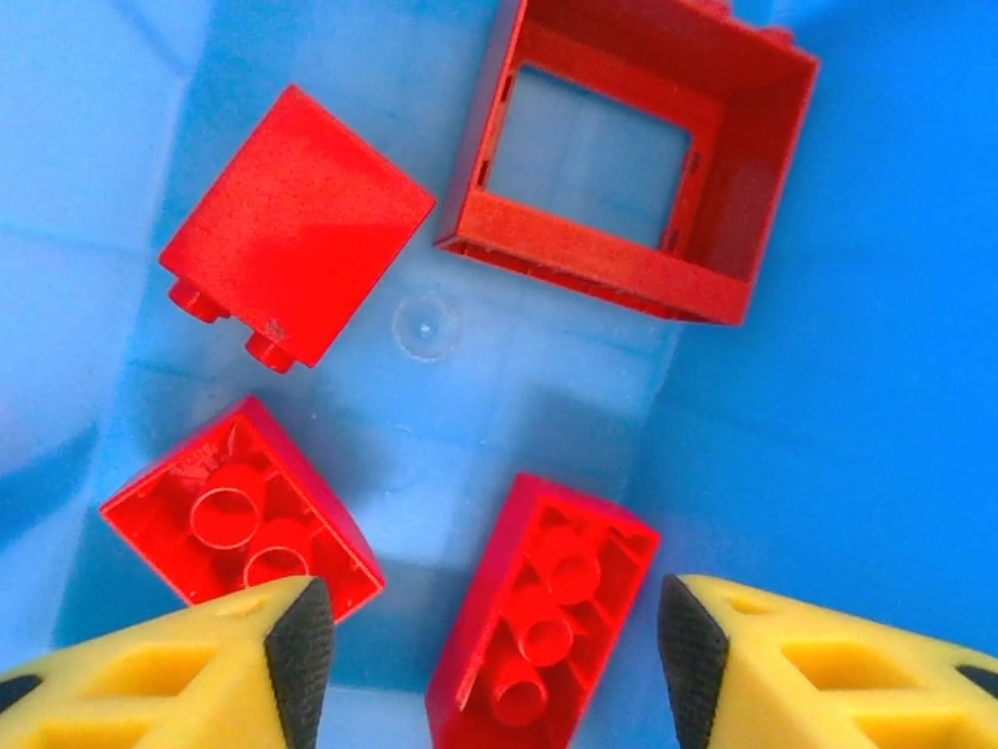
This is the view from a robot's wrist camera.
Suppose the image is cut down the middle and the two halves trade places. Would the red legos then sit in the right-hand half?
Yes
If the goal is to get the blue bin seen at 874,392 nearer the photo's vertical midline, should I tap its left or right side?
Right
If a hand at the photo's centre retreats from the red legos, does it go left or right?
Right
